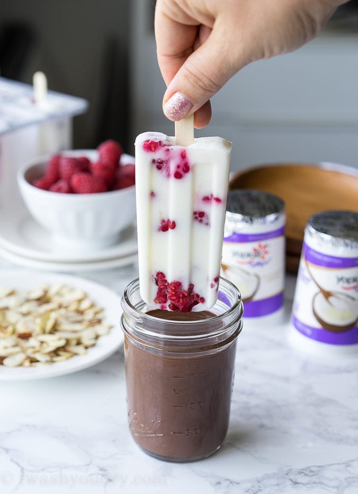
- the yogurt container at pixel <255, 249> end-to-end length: 10.3 centimeters.
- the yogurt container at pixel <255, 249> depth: 75.6 centimeters.
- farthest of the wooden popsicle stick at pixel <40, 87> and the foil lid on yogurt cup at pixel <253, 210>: The wooden popsicle stick.
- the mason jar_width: 7.2 centimeters.
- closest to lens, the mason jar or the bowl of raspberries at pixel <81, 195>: The mason jar.
